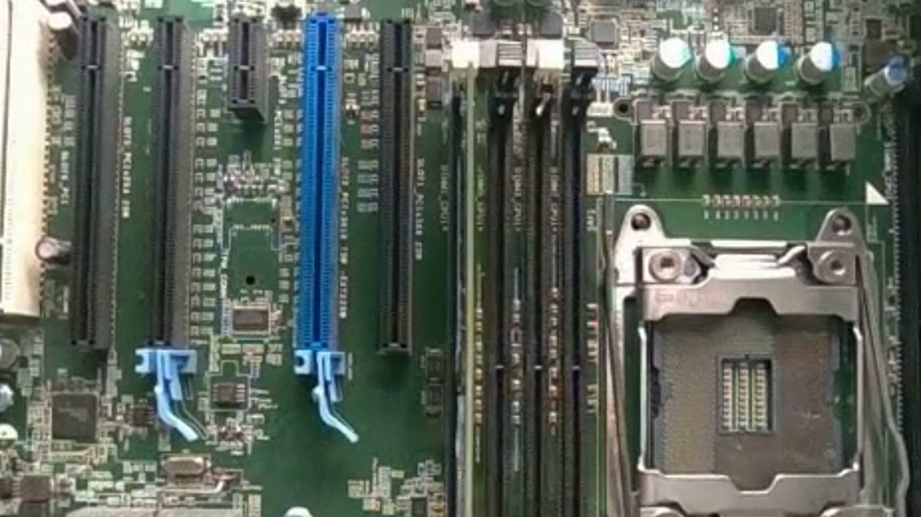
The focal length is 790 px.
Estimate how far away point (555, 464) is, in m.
0.21
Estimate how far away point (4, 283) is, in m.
0.20
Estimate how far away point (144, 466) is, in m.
0.21
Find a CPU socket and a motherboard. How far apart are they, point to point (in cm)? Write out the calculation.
CPU socket: pixel (748, 404), depth ≈ 21.4 cm
Motherboard: pixel (470, 255), depth ≈ 20.6 cm
Difference across the image ≈ 8.6 cm
Depth difference = 21.4 - 20.6 = 0.8 cm
Straight-line distance = √(difference across the image² + depth difference²) = √(8.6² + 0.8²) = 8.6 cm
